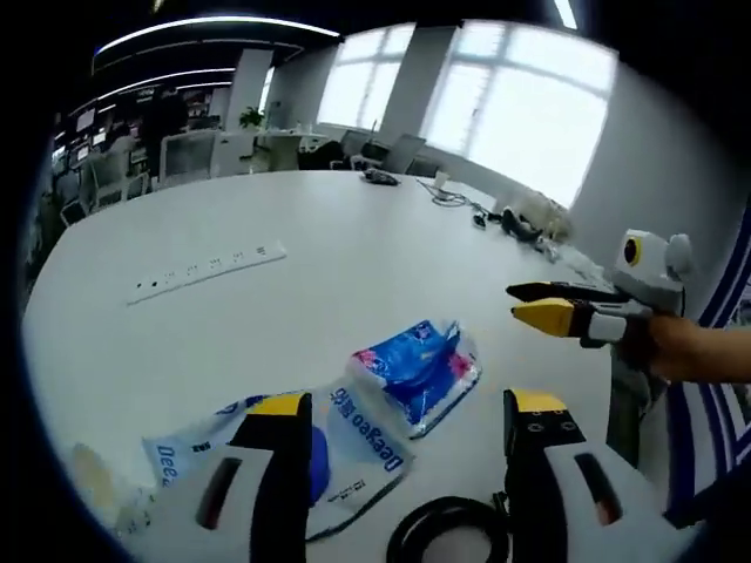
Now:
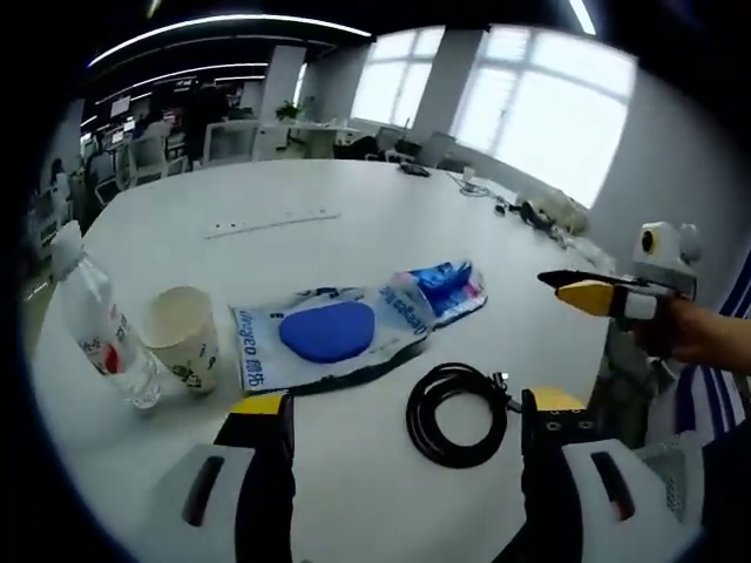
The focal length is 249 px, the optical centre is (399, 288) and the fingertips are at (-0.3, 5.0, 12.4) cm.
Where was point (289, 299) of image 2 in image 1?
[211, 422]
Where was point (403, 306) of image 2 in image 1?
[365, 426]
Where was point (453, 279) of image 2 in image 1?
[435, 356]
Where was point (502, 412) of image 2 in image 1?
[504, 536]
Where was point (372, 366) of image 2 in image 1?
[334, 527]
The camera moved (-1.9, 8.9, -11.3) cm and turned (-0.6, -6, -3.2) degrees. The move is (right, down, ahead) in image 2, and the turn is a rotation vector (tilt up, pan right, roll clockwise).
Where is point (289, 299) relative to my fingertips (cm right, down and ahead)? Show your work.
Match in image 1: (211, 422)
Lens distortion: too large to triangulate
Depth by eye ≈ 27.3 cm
Right of the camera ≈ -13.0 cm
Down from the camera ≈ 1.3 cm
From the fingertips = (right, down, depth) - fingertips = (-13.0, 1.3, 27.3) - (-0.3, 5.0, 12.4) = (-12.7, -3.7, 14.9) cm
Between the fingers? no
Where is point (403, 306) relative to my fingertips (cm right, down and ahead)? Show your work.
Match in image 1: (365, 426)
Lens distortion: too large to triangulate
Depth by eye ≈ 30.1 cm
Right of the camera = (x - centre x) × depth / focal length = (403 - 399) × 30.1 / 249 = 0.5 cm
Down from the camera = (y - centre y) × depth / focal length = (306 - 288) × 30.1 / 249 = 2.2 cm
From the fingertips = (right, down, depth) - fingertips = (0.5, 2.2, 30.1) - (-0.3, 5.0, 12.4) = (0.8, -2.8, 17.7) cm
Between the fingers? no
